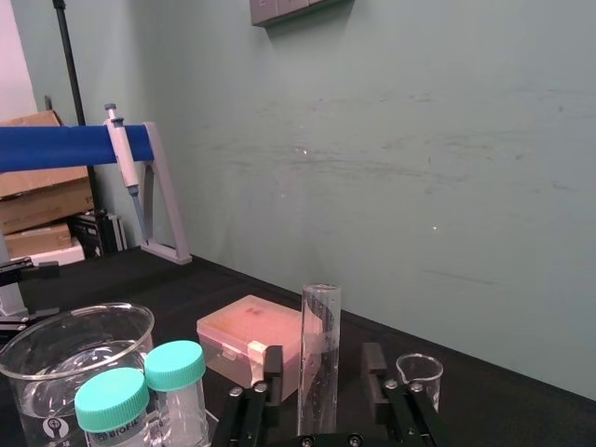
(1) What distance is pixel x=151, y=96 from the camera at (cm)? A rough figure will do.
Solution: 129 cm.
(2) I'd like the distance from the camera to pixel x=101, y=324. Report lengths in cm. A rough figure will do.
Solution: 29 cm.
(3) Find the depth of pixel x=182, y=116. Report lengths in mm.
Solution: 1183 mm.
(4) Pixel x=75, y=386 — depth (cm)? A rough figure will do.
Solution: 21 cm.
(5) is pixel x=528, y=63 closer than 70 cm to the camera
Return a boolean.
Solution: True
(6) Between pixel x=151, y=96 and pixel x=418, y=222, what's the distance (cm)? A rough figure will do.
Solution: 106 cm.
